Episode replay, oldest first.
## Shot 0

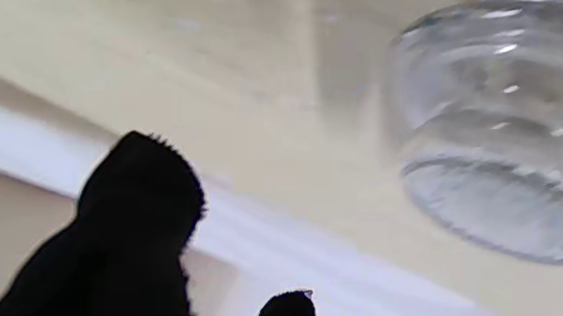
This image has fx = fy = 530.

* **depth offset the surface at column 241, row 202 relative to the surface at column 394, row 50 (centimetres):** 27.4
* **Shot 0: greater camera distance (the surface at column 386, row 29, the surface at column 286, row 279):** surface at column 286, row 279
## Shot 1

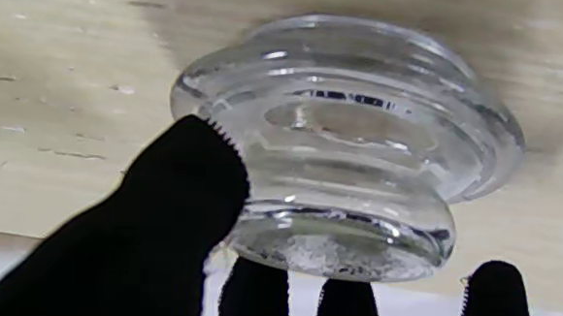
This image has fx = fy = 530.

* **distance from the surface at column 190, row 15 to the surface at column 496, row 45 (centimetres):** 8.0
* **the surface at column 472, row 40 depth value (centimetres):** 12.9
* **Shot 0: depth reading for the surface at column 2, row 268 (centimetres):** 44.3
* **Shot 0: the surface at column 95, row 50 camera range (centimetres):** 34.1
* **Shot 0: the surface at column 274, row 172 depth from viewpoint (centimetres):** 37.1
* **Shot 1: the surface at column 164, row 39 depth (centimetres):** 16.1
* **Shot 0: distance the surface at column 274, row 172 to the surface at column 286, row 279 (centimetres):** 11.0
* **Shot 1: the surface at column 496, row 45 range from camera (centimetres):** 12.9
